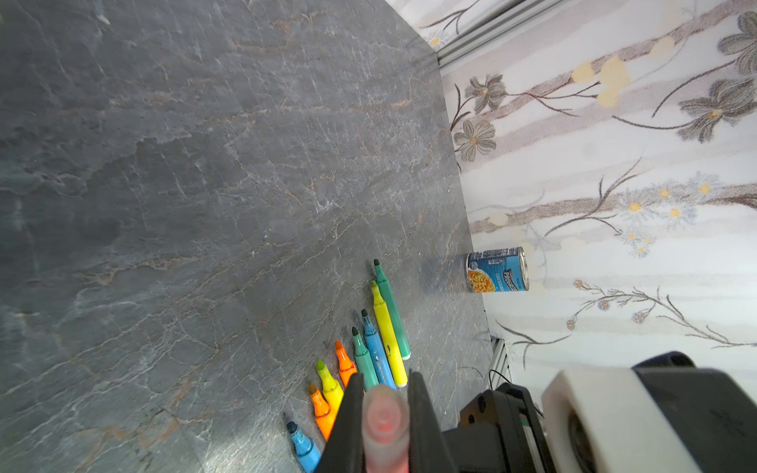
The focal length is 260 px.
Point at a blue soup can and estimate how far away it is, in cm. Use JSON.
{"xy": [495, 268], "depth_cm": 53.1}
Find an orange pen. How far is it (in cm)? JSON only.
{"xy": [324, 412], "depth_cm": 21.5}
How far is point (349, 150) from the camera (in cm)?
30.7
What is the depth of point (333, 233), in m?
0.267
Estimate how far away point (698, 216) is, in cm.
50.3
